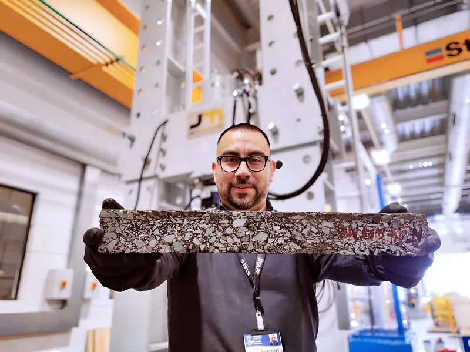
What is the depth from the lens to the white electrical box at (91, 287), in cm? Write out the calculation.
Edges: (90, 271), (87, 299)
Actual size across the line of sight ≈ 20.4 cm
Apparent size = √((90 - 87)² + (299 - 271)²) = 28 px
Focal length ≈ 330 px
Distance = focal length · actual size / apparent size = 330 · 20.4 / 28 = 240.4 cm
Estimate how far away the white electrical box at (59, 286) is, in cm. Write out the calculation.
Edges: (59, 268), (59, 299)
Actual size across the line of sight ≈ 19.7 cm
Apparent size = 299 - 268 = 31 px
Distance = focal length · actual size / apparent size = 330 · 19.7 / 31 = 209.7 cm
